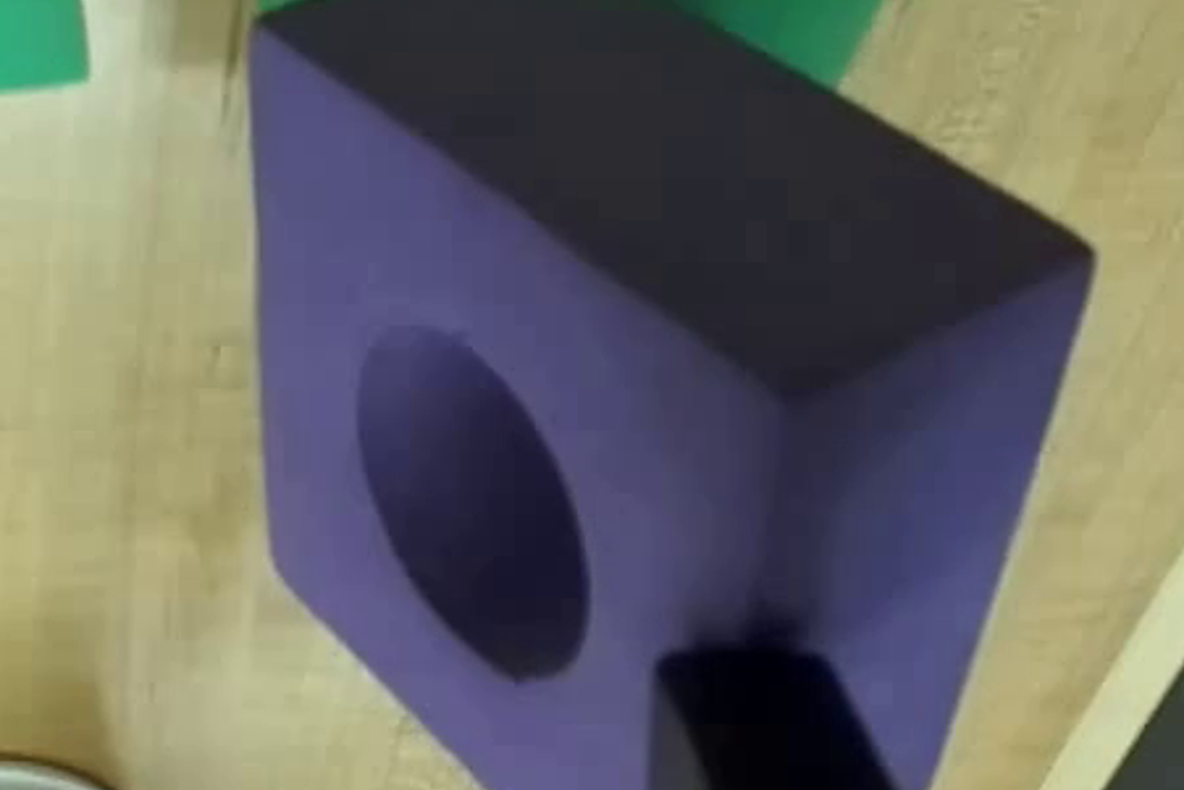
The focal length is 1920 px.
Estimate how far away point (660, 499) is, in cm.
16.3
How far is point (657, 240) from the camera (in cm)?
16.1
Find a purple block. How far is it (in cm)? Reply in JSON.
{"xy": [673, 324], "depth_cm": 15.3}
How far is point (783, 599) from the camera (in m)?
0.159
